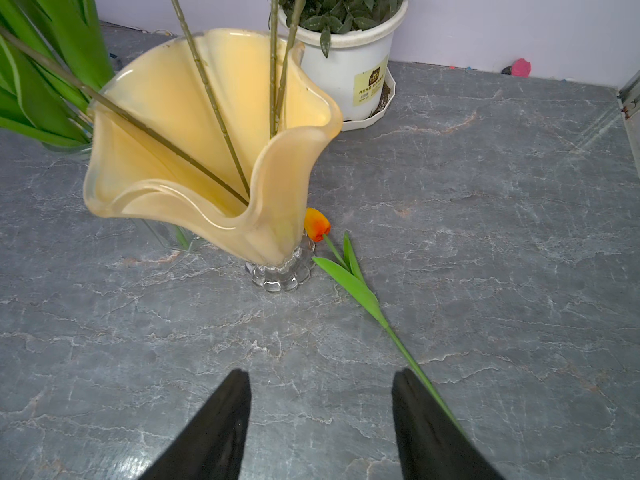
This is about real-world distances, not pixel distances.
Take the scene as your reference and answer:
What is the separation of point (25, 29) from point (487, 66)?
24.10 inches

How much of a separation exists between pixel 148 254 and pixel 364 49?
0.376 meters

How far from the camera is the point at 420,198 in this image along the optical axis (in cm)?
38.2

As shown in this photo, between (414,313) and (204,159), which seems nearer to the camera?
(204,159)

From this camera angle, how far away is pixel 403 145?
1.382ft

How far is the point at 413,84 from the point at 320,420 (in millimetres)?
503

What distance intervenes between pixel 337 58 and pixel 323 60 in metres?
0.018

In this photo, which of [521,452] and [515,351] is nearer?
[521,452]

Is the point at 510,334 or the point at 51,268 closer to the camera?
the point at 510,334

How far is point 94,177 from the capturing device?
0.132 meters

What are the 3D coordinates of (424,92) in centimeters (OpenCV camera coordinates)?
(18.2, -24.0, 46.6)

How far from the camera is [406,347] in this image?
0.305 metres

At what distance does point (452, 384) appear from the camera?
0.947 feet

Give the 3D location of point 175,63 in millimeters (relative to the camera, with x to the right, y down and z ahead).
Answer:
(-98, -112, 178)

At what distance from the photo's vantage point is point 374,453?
26.9cm

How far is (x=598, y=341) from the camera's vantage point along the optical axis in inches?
11.74

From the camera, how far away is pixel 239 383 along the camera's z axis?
8.6 cm

